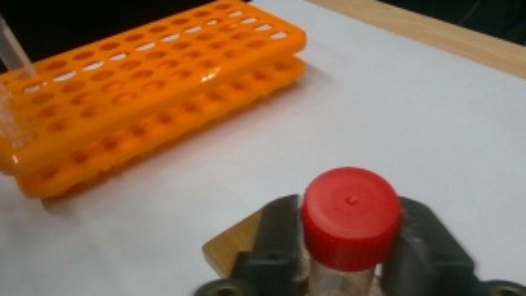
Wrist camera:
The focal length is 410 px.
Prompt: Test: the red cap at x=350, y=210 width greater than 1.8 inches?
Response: no

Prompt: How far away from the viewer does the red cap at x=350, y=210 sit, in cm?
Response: about 7.4 centimeters

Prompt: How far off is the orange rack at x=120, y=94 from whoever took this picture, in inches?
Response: about 11.3 inches

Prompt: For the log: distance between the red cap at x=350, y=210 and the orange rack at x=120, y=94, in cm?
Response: about 26.5 centimeters

